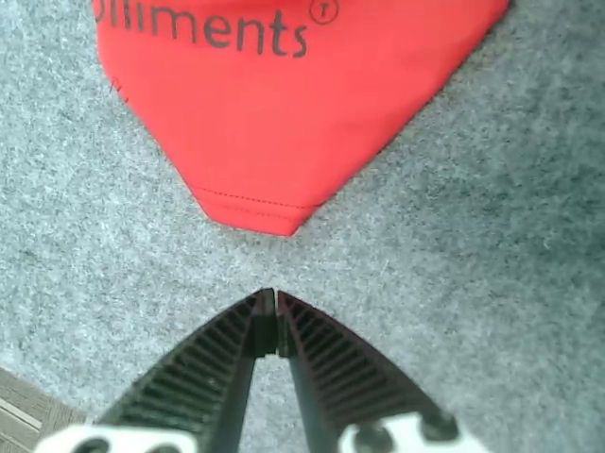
Tell me the distance between the camera and the bare grey table at pixel <492, 283>. (Unit: centimetres)
18.6 centimeters.
Are the camera and point <134, 238> more than 40 centimeters apart?
Nope.
In this picture, how far from the camera is the red shirt at pixel <283, 104>? (Unit: centimetres)
18.0 centimeters.
the depth at point <170, 383>? (Unit: centimetres)
9.2 centimeters.
